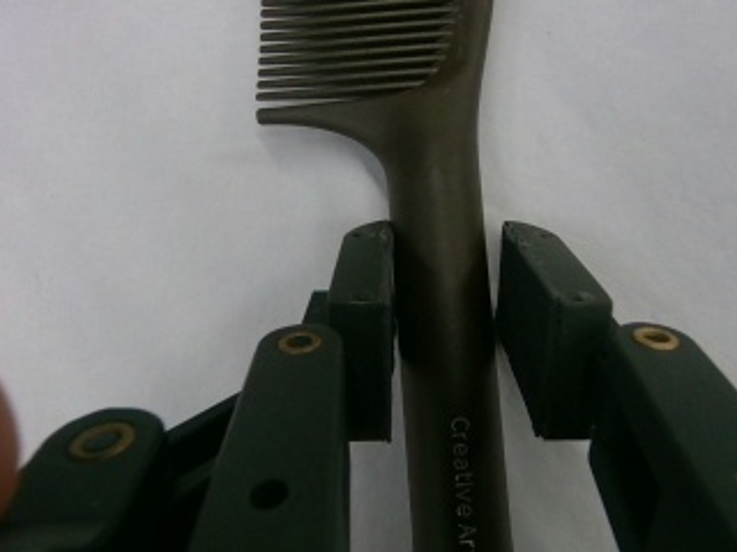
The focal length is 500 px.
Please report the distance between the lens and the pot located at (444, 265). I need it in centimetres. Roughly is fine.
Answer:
Not in the image
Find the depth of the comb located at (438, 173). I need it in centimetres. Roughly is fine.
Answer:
Roughly 9 centimetres
